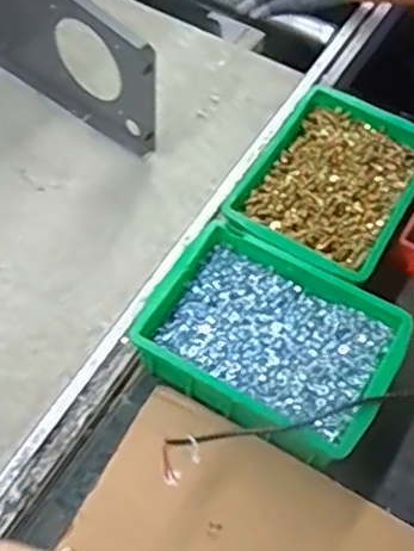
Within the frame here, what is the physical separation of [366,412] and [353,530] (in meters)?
0.114

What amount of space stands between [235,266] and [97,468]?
0.854ft

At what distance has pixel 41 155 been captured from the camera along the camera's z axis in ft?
3.068

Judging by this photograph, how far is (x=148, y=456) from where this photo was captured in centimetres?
71.4

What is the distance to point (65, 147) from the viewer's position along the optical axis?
3.104 ft

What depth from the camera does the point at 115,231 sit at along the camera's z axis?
88.1 cm

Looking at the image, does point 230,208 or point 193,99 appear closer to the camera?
point 230,208

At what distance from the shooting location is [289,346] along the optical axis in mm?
756

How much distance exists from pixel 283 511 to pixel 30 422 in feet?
0.896

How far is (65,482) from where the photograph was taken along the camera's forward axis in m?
0.703

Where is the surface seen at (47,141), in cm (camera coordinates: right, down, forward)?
(-21.1, -17.6, 94.9)

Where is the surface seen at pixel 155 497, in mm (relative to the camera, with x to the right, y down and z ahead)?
(-50, 214, 693)

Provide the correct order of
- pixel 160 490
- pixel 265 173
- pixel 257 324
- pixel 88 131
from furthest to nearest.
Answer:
pixel 88 131 > pixel 265 173 > pixel 257 324 > pixel 160 490

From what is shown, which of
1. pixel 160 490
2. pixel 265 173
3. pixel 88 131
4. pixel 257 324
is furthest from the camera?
pixel 88 131

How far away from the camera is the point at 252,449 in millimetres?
729

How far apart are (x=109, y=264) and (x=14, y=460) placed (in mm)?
253

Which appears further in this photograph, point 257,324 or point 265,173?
point 265,173

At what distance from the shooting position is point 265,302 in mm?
783

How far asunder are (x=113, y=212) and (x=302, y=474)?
0.386m

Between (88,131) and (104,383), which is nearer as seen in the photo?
(104,383)

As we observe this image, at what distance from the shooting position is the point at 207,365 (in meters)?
0.738

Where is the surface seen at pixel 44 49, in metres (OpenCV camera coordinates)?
(-0.231, -0.319, 1.024)

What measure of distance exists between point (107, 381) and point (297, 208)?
28.8 centimetres
